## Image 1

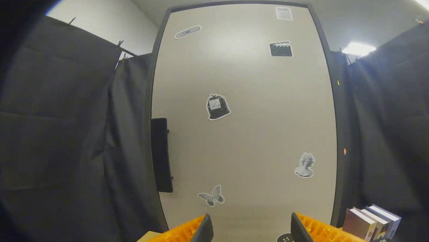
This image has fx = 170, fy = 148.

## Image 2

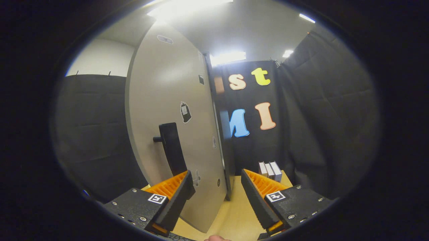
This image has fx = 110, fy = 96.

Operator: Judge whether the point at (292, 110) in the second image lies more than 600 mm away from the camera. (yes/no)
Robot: yes
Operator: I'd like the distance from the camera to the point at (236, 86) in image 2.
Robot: 1029 mm
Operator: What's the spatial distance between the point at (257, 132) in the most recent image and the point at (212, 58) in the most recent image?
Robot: 759 mm
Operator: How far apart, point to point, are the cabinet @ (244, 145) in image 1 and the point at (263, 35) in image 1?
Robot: 245 mm
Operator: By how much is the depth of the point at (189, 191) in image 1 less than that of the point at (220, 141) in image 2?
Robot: 140 mm
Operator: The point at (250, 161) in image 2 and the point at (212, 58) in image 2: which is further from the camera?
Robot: the point at (250, 161) in image 2
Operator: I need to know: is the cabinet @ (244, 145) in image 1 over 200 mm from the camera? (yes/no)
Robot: yes
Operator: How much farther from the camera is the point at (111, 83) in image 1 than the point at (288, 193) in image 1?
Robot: 868 mm
